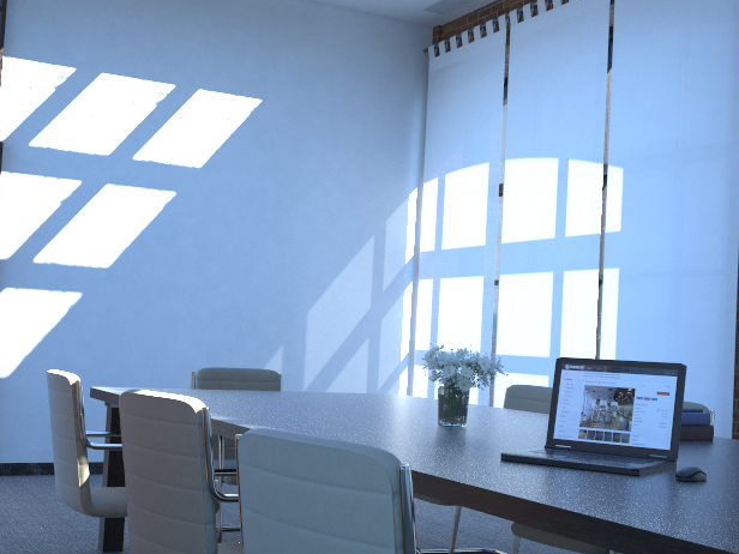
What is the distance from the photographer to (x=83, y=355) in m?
8.20

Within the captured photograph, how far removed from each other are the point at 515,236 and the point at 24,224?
368 cm

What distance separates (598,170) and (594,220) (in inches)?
13.5

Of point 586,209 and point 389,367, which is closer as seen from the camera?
point 586,209

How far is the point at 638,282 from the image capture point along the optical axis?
22.5 feet

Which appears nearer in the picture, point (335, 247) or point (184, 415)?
point (184, 415)

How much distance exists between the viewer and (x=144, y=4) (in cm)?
850

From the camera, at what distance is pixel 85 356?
8.20m

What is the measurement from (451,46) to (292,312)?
2681 mm

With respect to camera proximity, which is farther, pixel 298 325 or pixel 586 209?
pixel 298 325

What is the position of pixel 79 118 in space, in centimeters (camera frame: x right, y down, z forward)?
(-220, -121, 824)

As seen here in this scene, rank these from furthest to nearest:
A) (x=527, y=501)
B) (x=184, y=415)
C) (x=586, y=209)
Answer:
(x=586, y=209)
(x=184, y=415)
(x=527, y=501)

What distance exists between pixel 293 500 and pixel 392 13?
309 inches

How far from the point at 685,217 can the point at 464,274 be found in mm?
2556

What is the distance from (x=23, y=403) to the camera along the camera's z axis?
7.99 metres

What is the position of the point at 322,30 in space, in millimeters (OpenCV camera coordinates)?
(-402, -2115, 9196)

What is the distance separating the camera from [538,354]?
7764 millimetres

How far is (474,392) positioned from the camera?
849cm

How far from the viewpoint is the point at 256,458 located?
213 cm

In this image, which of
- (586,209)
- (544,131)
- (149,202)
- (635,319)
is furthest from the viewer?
(149,202)

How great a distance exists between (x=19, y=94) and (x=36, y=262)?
4.10 ft

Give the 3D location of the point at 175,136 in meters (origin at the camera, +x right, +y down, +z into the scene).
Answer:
(-1.54, -1.12, 8.58)

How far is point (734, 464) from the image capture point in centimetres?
297
